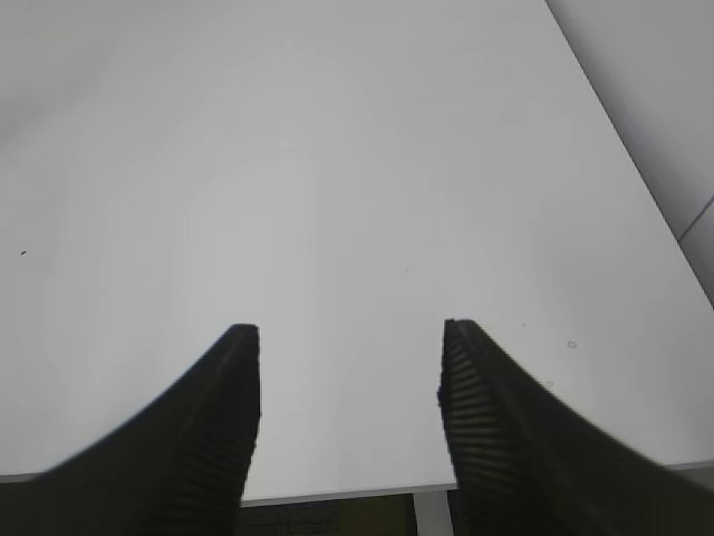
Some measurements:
Comparing point column 369, row 246 and point column 405, row 405, the smaller distance from the camera belongs to point column 405, row 405.
Comparing point column 21, row 375 and point column 444, row 235, the smaller distance from the camera belongs to point column 21, row 375.
Comparing point column 152, row 312 and point column 325, row 79, the smaller distance from the camera belongs to point column 152, row 312.
Point column 191, row 236 is at a depth of 423 mm.
